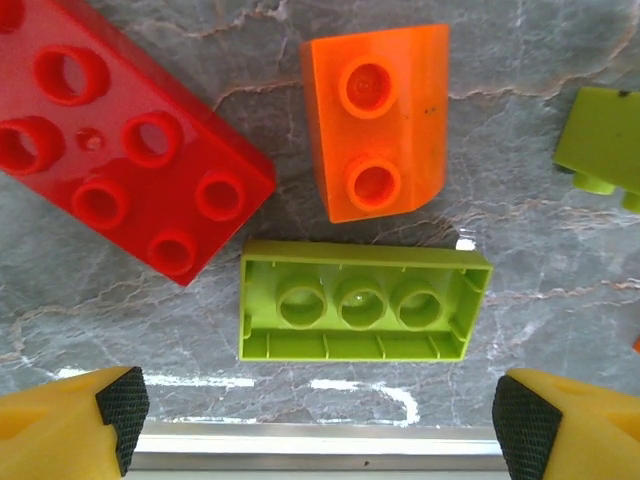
Operator: If this scene were split into depth-ordered layers for compositing, would the layer for the glossy orange sloped brick located at (374, 85) sit above the layer for the lime green brick located at (321, 302)?
Robot: yes
Operator: If pixel rows were numbered from the bottom of the photo upward, which of the lime green brick located at (321, 302) or the glossy orange sloped brick located at (374, 85) would sit on a lower-numbered row?
Robot: the lime green brick
